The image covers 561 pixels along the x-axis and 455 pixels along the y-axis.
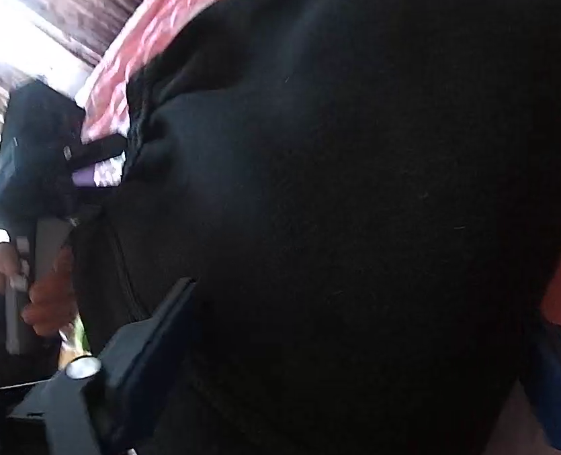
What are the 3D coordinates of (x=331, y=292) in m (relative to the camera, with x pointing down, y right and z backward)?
(0.017, 0.013, -0.107)

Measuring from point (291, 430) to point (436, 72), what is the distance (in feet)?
0.357

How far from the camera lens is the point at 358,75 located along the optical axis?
12.5 centimetres

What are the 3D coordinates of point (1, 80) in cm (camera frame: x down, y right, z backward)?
(-126.3, -276.2, -314.0)

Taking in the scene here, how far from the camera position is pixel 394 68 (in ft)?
0.385

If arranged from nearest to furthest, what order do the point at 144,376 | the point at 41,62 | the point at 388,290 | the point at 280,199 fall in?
1. the point at 144,376
2. the point at 388,290
3. the point at 280,199
4. the point at 41,62

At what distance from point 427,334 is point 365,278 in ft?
0.070

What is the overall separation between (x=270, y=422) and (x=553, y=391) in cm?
7.1

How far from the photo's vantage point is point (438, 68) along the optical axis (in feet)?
0.356

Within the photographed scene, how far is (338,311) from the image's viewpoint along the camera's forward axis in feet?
0.342

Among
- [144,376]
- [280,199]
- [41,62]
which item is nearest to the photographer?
[144,376]

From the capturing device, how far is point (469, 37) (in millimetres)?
105

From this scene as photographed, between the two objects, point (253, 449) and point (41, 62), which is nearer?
point (253, 449)

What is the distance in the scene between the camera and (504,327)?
0.286 feet

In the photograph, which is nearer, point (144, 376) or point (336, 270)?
point (144, 376)

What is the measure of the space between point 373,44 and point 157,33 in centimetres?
83.9

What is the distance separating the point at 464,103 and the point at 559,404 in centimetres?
8.1

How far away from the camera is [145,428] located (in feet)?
0.240

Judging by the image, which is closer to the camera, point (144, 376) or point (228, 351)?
point (144, 376)

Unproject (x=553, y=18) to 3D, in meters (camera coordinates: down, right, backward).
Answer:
(-0.063, 0.082, -0.094)

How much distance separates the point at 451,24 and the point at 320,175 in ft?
0.209

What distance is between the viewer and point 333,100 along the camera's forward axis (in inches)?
4.99

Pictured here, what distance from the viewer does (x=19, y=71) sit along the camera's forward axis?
10.552 ft
